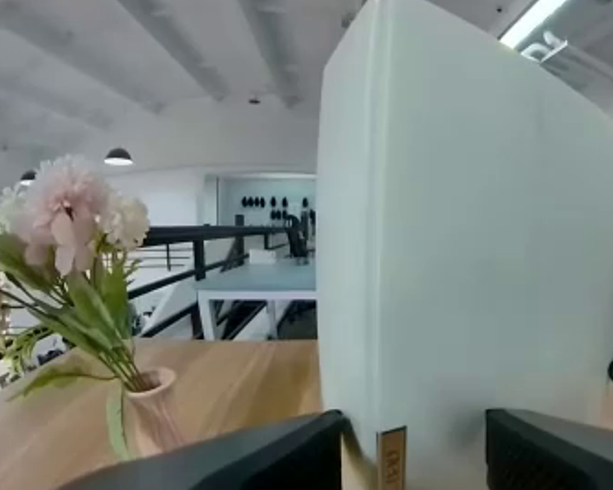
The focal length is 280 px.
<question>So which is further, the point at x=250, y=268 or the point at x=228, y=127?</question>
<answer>the point at x=228, y=127</answer>
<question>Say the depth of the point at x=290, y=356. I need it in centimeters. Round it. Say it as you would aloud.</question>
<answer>fifty-five centimetres</answer>
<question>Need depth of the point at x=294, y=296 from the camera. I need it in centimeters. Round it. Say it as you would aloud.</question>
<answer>one hundred twenty-eight centimetres</answer>
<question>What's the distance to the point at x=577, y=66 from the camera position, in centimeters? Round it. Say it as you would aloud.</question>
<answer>one hundred sixty-five centimetres</answer>
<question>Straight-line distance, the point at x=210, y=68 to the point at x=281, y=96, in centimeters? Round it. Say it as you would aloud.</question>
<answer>one hundred thirty-eight centimetres</answer>
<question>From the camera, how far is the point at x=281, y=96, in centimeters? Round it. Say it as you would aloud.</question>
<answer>five hundred twenty-four centimetres</answer>
